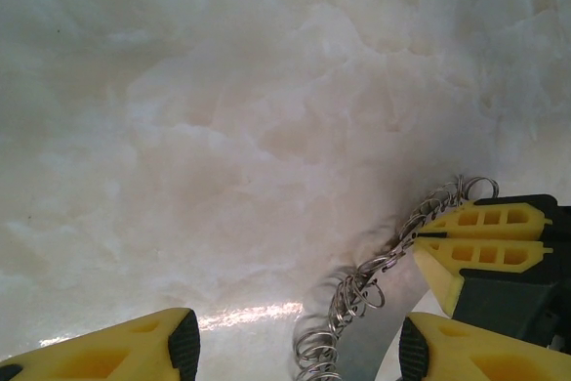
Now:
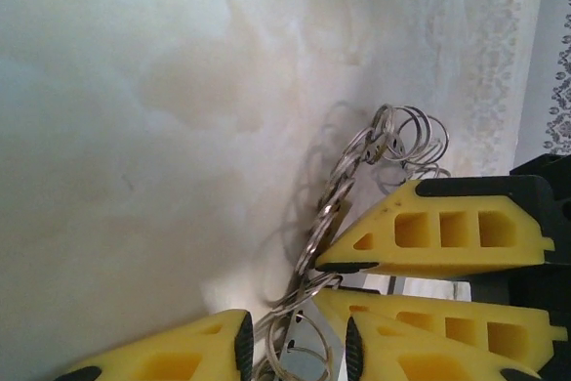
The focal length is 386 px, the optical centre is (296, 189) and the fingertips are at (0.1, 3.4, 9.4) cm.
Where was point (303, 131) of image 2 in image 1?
[348, 169]
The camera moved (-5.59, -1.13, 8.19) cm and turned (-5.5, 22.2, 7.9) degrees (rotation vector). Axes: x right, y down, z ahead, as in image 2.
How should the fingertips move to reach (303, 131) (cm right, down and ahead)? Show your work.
Same point in image 1: (348, 169)
Lens distortion: small
With the camera's turn undone = (348, 169) rotated by (5.5, -22.2, -7.9) degrees = (190, 134)
Shift in x = 190 - 303 = -113 px
Pixels from centre = 190 - 296 = -106 px
Depth = (focal length * move right - pixels from centre * move ahead) / shift = (386 * (-5.59) - (-106) * 8.19) / (-113) = (-2157.74 - (-868.14)) / (-113) = -1289.6 / (-113) = 11.4 cm
Right of the camera = (x - centre x) * depth / focal length = (303 - 296) * 11.4 / 386 = 0.2 cm
Down from the camera = (y - centre y) * depth / focal length = (131 - 189) * 11.4 / 386 = -1.7 cm
Offset = (right, down, depth) - fingertips = (0.2, -1.7, 11.4) - (0.1, 3.4, 9.4) = (0.1, -5.1, 2.0) cm
Between the fingers? no
